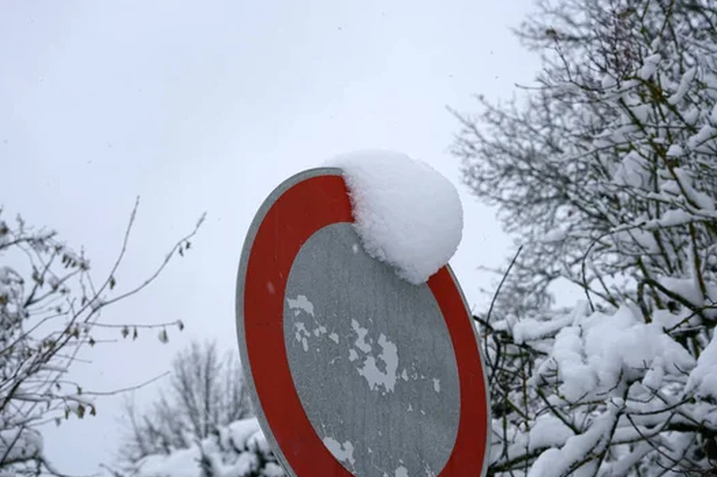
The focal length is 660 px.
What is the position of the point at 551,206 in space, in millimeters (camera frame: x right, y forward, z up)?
(2198, 7588, 365)

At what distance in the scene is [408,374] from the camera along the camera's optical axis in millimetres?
1451

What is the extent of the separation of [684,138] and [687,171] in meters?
0.21

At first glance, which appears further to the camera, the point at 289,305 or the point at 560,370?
the point at 560,370

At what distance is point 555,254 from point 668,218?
379 cm

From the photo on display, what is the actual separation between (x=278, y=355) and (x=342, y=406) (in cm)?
18

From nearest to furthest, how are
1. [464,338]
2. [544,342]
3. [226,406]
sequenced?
[464,338]
[544,342]
[226,406]

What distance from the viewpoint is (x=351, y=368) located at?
1310mm

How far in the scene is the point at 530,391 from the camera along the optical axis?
4323 mm

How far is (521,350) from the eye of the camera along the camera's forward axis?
3.29 meters

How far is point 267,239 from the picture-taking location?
129 centimetres

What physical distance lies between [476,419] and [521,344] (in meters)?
1.66

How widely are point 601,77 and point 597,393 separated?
2436 mm

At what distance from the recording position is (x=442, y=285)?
170cm

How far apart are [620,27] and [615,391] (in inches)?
104

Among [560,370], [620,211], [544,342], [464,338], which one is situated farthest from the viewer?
[620,211]

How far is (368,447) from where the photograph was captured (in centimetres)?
127

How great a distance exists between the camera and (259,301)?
3.94ft

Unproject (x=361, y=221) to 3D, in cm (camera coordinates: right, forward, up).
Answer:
(1, 151, 4)

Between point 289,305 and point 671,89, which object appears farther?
point 671,89

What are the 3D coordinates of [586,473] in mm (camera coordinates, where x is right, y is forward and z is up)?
(900, 2623, -927)

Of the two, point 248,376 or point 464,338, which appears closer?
point 248,376

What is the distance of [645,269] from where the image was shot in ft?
11.6
